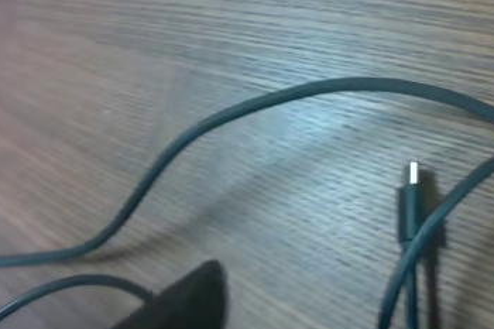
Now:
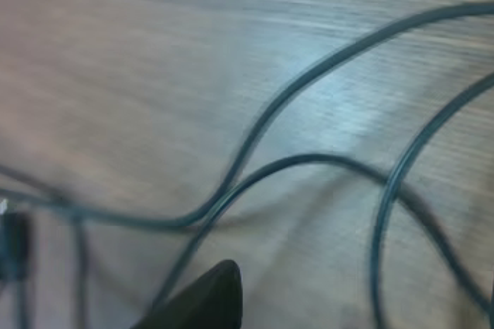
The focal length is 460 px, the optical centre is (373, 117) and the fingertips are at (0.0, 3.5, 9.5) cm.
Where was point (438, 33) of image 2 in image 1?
[366, 96]
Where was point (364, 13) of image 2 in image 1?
[299, 70]
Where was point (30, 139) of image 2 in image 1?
out of view
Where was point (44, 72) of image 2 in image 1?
out of view
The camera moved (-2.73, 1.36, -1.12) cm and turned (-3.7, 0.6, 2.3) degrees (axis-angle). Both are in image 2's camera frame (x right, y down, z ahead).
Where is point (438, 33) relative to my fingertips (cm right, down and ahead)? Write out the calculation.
Same point in image 1: (366, 96)
Lens distortion: small
With the camera's turn undone = (366, 96) rotated by (3.7, -0.6, -2.3) degrees = (360, 66)
Disparity in x = 360 − 438 = -78 px
Pixels from centre = 360 − 373 = -13 px
Depth = (focal length × move right − pixels from centre × move ahead) ÷ disparity = (460 × (-2.73) − (-13) × (-1.12)) ÷ (-78) = (-1255.8 − 14.56) ÷ (-78) = -1270.36 ÷ (-78) = 16.3 cm
Right of the camera = (x − centre x) × depth ÷ focal length = (438 − 373) × 16.3 ÷ 460 = 2.3 cm
Down from the camera = (y − centre y) × depth ÷ focal length = (33 − 117) × 16.3 ÷ 460 = -3.0 cm
From the fingertips = (right, down, depth) − fingertips = (2.3, -3.0, 16.3) − (0.0, 3.5, 9.5) = (2.3, -6.5, 6.8) cm
Would closing now pinch that exact spot? no
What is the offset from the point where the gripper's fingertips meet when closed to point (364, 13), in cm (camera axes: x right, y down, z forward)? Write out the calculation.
Same point in image 1: (299, 70)
Lens distortion: small
With the camera's turn undone = (299, 70) rotated by (3.7, -0.6, -2.3) degrees = (291, 43)
Disparity in x = 291 − 364 = -73 px
Pixels from centre = 291 − 373 = -82 px
Depth = (focal length × move right − pixels from centre × move ahead) ÷ disparity = (460 × (-2.73) − (-82) × (-1.12)) ÷ (-73) = (-1255.8 − 91.84) ÷ (-73) = -1347.64 ÷ (-73) = 18.5 cm
Right of the camera = (x − centre x) × depth ÷ focal length = (364 − 373) × 18.5 ÷ 460 = -0.4 cm
Down from the camera = (y − centre y) × depth ÷ focal length = (13 − 117) × 18.5 ÷ 460 = -4.2 cm
From the fingertips = (right, down, depth) − fingertips = (-0.4, -4.2, 18.5) − (0.0, 3.5, 9.5) = (-0.4, -7.7, 9.0) cm
Would closing now pinch that exact spot? no
